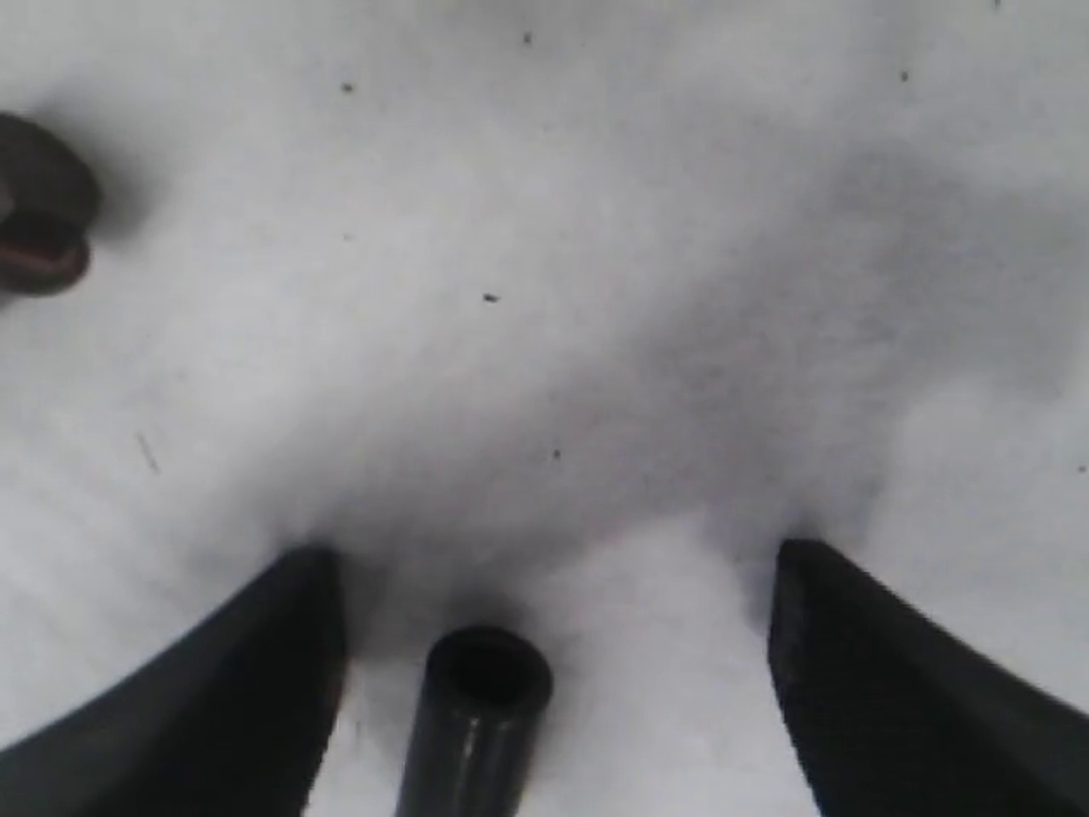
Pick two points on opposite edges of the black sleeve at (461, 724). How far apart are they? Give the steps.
Real span ≈ 1.7 cm
Edge pixels: (416, 715), (534, 741)
Apparent span = √((534 − 416)² + (741 − 715)²) = 121 px
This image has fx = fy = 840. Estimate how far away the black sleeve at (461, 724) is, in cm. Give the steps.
Distance from the camera = focal length × real span / apparent span = 840 × 1.7 / 121 = 11.8 cm
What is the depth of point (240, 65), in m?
0.10
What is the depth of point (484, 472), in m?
0.12
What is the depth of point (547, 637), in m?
0.14
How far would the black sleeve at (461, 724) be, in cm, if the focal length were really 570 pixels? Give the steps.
Distance from the camera = focal length × real span / apparent span = 570 × 1.7 / 121 = 8.0 cm
